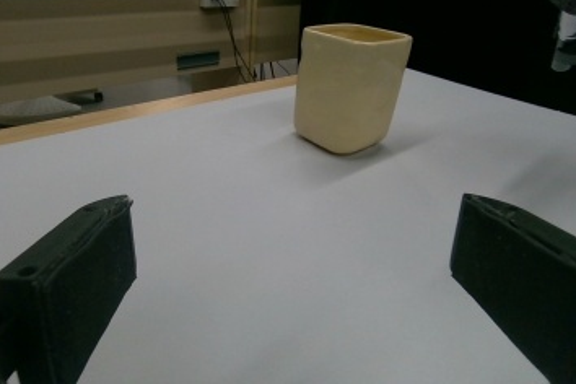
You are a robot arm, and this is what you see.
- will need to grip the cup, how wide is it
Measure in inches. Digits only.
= 4.0
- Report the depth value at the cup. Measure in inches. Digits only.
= 12.3
